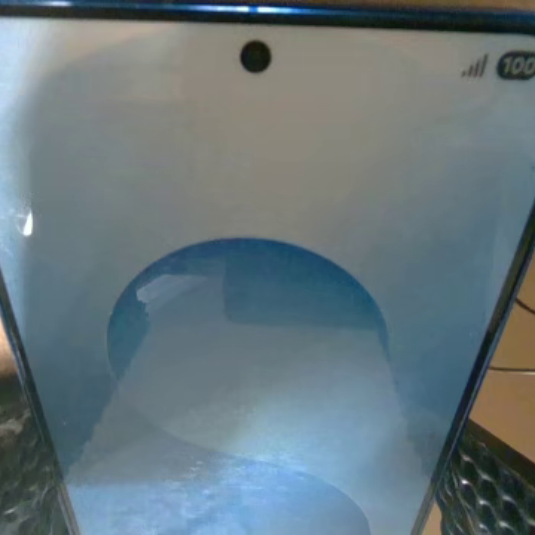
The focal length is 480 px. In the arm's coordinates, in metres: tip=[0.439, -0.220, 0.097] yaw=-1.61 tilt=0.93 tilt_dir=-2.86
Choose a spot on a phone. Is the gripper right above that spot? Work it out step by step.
Phone: pixel (260, 176)
Where the gripper would land: (251, 439)
Offset right in the picture ≈ 0.015 m
Offset up in the picture ≈ 0.045 m
Picture right, in the arm's axes = (cos(yaw), sin(yaw)) = (cos(-1.61), sin(-1.61)) = (-0.039, -0.999)
Picture up, in the arm's axes = (-sin(yaw), cos(yaw)) = (0.999, -0.039)
Move = offset right × picture right + offset up × picture up = 0.015 × (-0.039, -0.999) + 0.045 × (0.999, -0.039) = (0.044, -0.017) m
New position = tip + move = (0.439, -0.220) + (0.044, -0.017) = (0.483, -0.237) m
Distance to move = √(0.044² + (-0.017)²) = 0.047 m
Lined up (within 0.02 m)? 0.047 ≥ 0.02, so no
